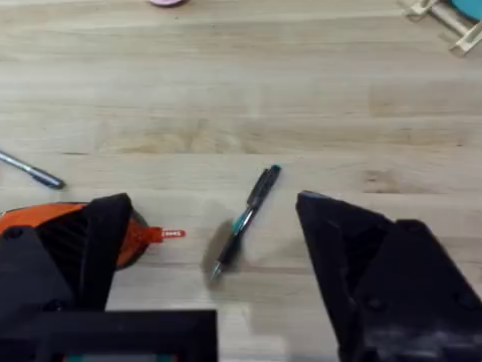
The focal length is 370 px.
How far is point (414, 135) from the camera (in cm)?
41.4
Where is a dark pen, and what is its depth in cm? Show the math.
Pixel: (268, 177)
Opposite edges: (214, 279), (274, 165)
Size in the image = sqrt((274 - 214)^2 + (279 - 165)^2) = 129 px
True size ≈ 14.5 cm
Distance = focal length * true size / size in the image = 370 * 14.5 / 129 = 41.6 cm
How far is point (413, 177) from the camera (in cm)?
40.4
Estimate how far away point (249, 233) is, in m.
0.414
